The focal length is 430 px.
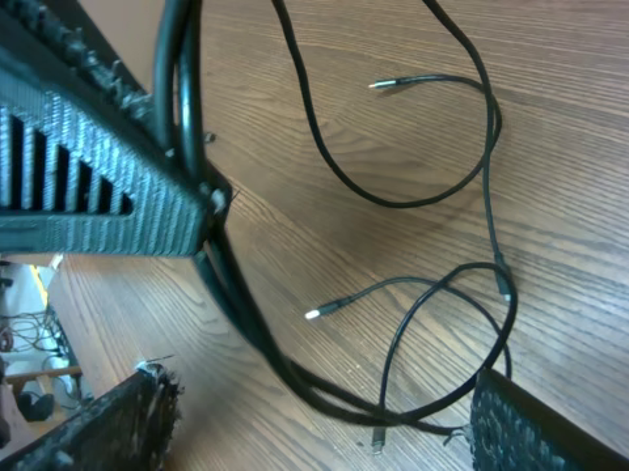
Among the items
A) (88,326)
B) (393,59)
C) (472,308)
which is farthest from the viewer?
(88,326)

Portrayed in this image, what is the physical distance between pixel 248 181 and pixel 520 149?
34.7 centimetres

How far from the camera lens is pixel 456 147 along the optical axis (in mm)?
402

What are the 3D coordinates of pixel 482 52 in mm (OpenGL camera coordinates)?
(165, 179, -407)

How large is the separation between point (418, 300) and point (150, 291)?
448 millimetres

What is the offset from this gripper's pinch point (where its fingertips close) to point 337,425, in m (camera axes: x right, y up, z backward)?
(0.019, -0.151, -0.317)

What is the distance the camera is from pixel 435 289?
38.2cm

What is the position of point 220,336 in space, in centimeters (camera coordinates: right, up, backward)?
(-11.8, -12.9, -54.3)

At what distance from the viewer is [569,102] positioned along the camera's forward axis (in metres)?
0.346

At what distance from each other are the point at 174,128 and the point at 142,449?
6.3cm

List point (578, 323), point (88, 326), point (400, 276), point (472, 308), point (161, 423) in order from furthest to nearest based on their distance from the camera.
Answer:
point (88, 326) → point (400, 276) → point (472, 308) → point (578, 323) → point (161, 423)

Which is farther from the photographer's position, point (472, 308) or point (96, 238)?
point (472, 308)

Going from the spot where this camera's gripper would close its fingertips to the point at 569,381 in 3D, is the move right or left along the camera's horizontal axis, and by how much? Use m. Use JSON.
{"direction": "right", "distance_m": 0.183}

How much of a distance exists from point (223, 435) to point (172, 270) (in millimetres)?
254

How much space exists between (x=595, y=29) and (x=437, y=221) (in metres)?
0.208

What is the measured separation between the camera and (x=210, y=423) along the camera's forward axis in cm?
51.9

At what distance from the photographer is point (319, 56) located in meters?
0.551

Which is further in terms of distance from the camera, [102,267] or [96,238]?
[102,267]

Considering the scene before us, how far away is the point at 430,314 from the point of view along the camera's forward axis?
38.0 cm

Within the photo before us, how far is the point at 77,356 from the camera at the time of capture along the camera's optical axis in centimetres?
75.8

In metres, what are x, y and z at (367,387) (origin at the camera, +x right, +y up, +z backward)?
(0.050, -0.145, -0.402)

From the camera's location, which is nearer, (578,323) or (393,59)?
(578,323)

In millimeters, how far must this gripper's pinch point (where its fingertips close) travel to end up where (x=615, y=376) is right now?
289

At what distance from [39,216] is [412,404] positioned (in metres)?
0.350

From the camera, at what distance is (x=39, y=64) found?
80mm

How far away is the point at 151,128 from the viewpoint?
0.291ft

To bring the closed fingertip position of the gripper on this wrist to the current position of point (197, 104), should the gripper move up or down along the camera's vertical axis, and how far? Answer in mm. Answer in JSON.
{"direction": "up", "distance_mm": 61}
